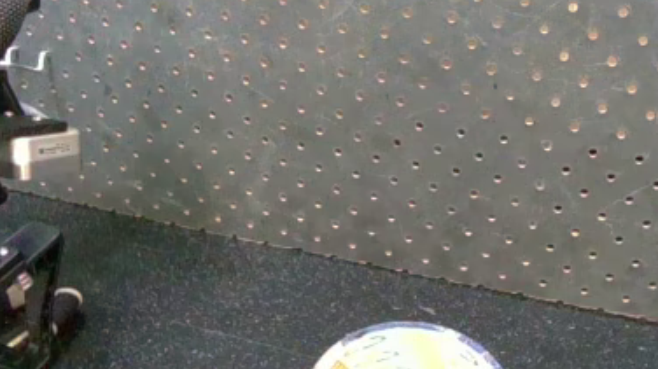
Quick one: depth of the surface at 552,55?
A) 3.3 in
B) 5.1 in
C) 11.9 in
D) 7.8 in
C
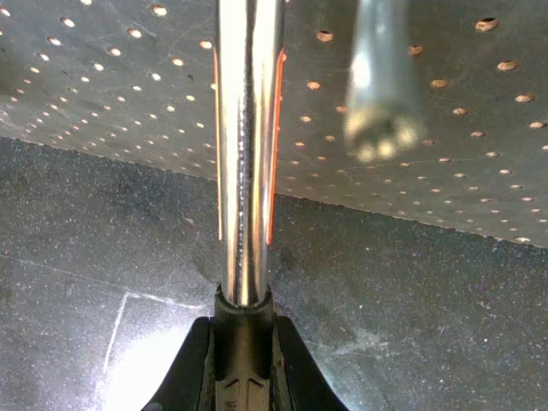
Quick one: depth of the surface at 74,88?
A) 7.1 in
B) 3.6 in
A
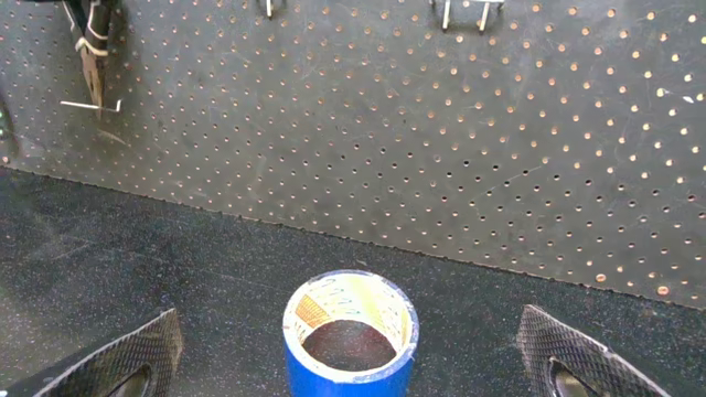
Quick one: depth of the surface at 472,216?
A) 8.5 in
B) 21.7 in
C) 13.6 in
C
